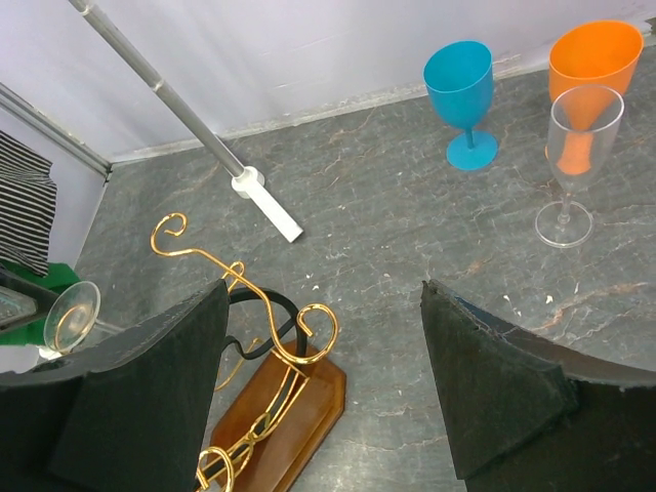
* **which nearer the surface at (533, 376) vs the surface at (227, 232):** surface at (533, 376)
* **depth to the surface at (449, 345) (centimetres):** 12
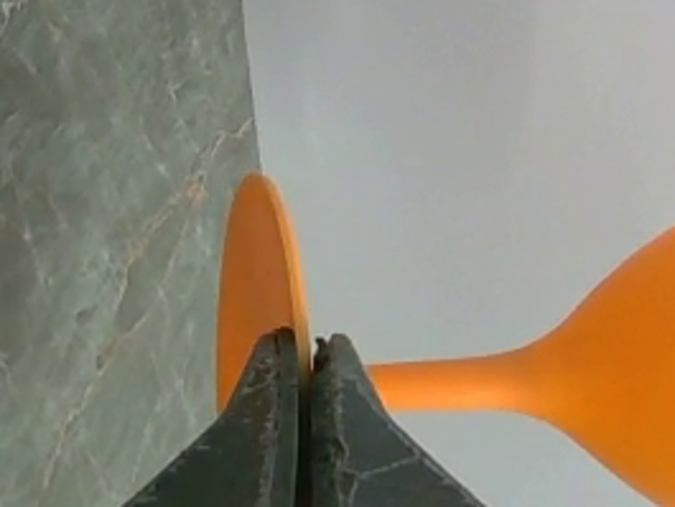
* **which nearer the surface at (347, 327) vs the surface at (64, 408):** surface at (64, 408)
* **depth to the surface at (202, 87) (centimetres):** 29
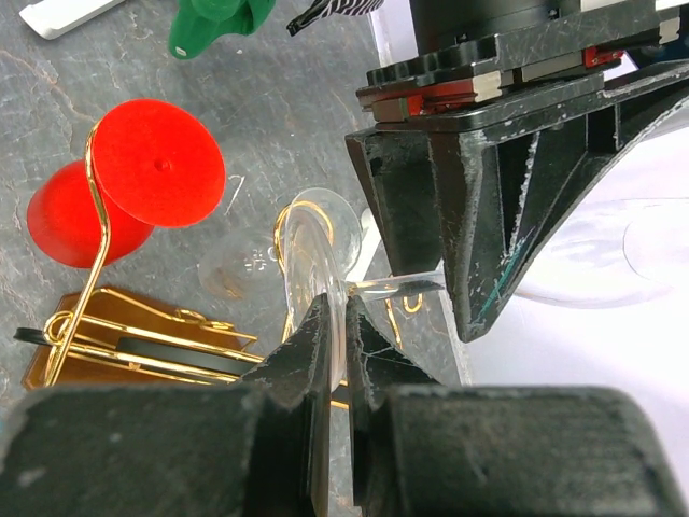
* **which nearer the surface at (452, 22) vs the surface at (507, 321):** surface at (452, 22)
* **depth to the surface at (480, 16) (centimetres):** 13
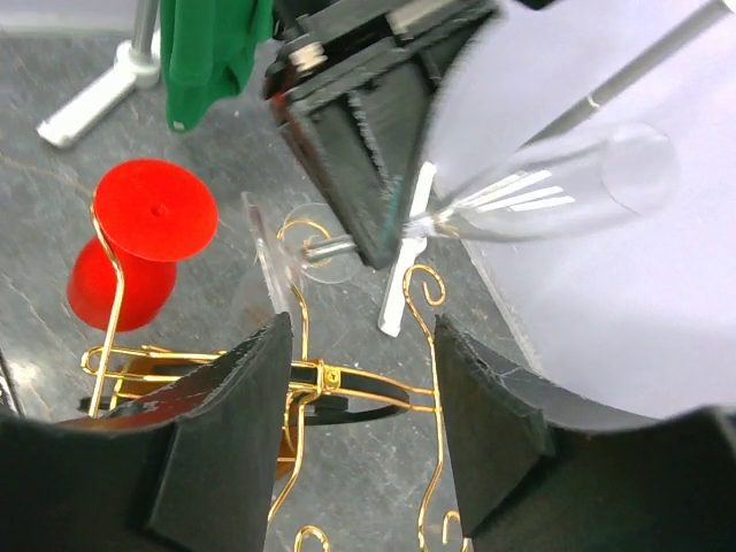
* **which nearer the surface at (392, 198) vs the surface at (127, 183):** surface at (392, 198)
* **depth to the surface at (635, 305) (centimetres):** 67
